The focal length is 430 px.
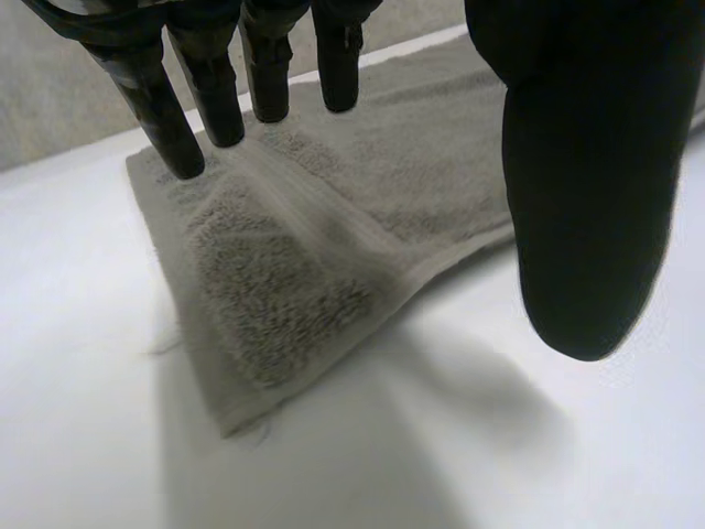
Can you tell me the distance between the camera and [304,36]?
67.4 centimetres

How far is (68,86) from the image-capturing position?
1.944 ft

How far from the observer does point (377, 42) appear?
718 mm

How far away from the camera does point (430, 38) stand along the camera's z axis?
0.72 meters

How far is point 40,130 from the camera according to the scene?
60.2 centimetres

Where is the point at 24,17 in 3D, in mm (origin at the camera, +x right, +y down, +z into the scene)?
(-417, -319, 546)

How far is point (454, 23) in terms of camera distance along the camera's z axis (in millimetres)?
751

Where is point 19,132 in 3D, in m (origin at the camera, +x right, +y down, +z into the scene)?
(-0.464, -0.188, 0.595)

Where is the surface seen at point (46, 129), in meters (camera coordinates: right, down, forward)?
(-0.433, -0.196, 0.604)

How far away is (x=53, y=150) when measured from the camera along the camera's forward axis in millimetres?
616

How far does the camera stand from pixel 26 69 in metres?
0.57

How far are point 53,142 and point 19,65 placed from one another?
100 mm

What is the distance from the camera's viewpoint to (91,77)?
23.52 inches

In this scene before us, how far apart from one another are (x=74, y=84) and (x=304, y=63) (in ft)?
1.09
